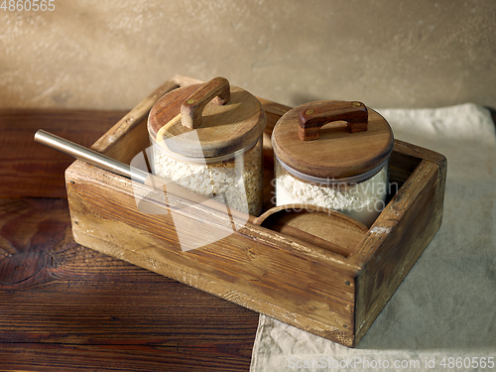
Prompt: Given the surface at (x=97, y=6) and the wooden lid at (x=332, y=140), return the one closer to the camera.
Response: wooden lid at (x=332, y=140)

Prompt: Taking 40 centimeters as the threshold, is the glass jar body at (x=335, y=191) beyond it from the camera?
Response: Yep

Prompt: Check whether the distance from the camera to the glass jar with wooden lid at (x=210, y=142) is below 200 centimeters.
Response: Yep

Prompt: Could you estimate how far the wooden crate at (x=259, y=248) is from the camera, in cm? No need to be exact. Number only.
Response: 79

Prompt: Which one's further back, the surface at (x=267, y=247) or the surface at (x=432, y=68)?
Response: surface at (x=432, y=68)

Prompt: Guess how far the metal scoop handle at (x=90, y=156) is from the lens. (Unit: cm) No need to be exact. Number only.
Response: 85

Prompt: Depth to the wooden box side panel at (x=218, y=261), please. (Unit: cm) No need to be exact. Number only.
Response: 83

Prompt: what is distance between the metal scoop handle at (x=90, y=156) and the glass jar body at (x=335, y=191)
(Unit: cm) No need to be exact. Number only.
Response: 23

